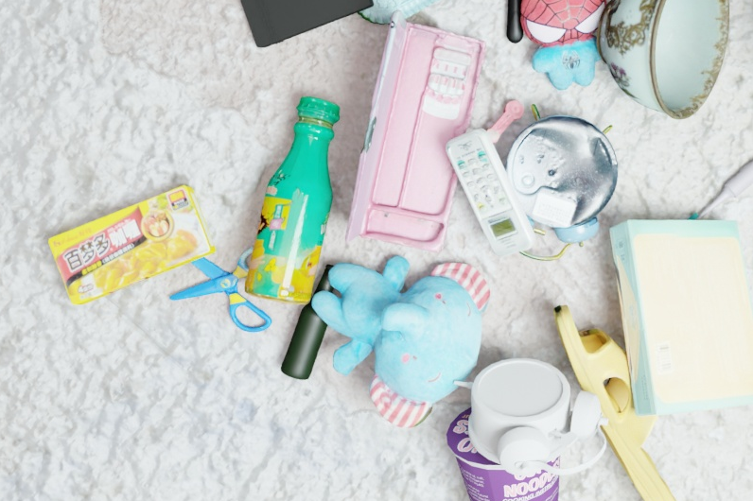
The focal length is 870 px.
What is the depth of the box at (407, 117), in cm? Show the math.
Opposite edges: (439, 28), (393, 242)
Real size ≈ 22.1 cm
Size in pixels = √((439 − 393)² + (242 − 28)²) = 219 px
Distance = focal length × real size / size in pixels = 870 × 22.1 / 219 = 87.8 cm
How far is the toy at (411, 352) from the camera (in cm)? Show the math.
Opposite edges: (311, 301), (487, 301)
Real size ≈ 18.1 cm
Size in pixels = 487 − 311 = 176 px
Distance = focal length × real size / size in pixels = 870 × 18.1 / 176 = 89.5 cm
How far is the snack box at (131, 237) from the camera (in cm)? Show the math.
Opposite edges: (59, 273), (201, 217)
Real size ≈ 15.9 cm
Size in pixels = √((201 − 59)² + (273 − 217)²) = 153 px
Distance = focal length × real size / size in pixels = 870 × 15.9 / 153 = 90.4 cm
